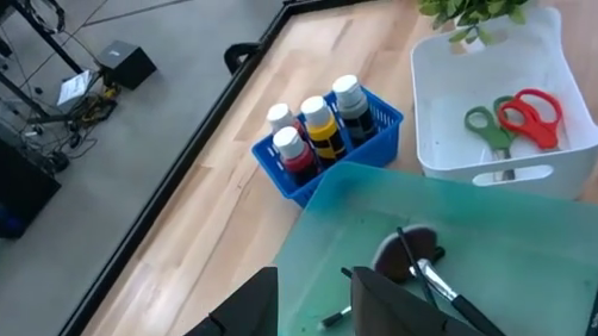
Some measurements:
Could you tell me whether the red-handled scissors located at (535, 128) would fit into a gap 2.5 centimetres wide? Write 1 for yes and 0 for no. 0
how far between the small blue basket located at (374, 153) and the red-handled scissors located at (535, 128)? 15.4 centimetres.
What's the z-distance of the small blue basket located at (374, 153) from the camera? 41.5 centimetres.
